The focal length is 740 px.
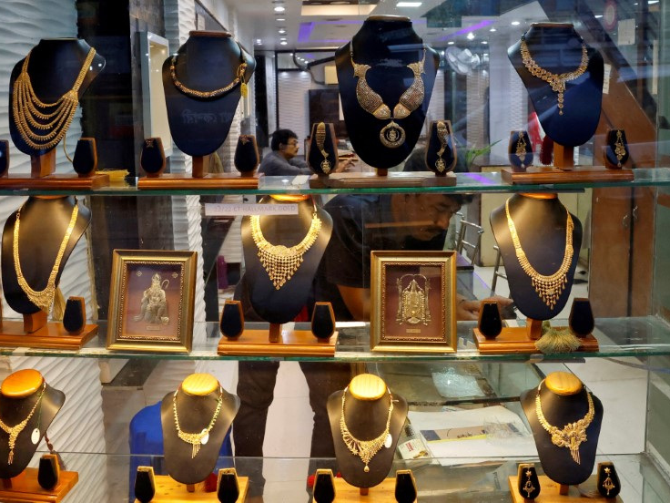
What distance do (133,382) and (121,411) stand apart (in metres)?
0.12

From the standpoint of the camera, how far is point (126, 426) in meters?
2.15

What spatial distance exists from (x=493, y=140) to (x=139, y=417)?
49.5 inches

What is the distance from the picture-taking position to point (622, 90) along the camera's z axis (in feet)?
6.04

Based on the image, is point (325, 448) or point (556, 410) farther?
point (325, 448)

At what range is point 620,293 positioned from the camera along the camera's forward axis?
1.91 meters

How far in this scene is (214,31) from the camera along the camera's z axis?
156 centimetres

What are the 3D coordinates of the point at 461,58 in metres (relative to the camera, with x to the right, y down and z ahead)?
(0.35, -0.53, 2.06)

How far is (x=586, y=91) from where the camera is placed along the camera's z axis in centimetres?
151

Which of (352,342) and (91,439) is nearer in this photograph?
(352,342)

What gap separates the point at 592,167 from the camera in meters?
1.58

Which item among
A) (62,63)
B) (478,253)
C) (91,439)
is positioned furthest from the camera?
(91,439)

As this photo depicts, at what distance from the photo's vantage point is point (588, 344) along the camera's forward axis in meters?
1.60

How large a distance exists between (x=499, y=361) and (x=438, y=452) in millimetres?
418

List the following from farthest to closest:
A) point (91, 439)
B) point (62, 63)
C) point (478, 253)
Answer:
1. point (91, 439)
2. point (478, 253)
3. point (62, 63)

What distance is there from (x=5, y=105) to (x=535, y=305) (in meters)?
1.41

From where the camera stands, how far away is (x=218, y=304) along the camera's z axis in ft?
6.60

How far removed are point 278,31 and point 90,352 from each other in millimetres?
1018

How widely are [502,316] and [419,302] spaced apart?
231 mm

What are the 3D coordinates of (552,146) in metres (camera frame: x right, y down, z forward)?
(0.47, -0.23, 1.63)

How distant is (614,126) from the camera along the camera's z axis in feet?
5.89

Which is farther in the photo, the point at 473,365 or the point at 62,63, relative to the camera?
the point at 473,365

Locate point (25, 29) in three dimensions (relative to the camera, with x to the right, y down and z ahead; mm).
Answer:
(-831, -596, 1992)
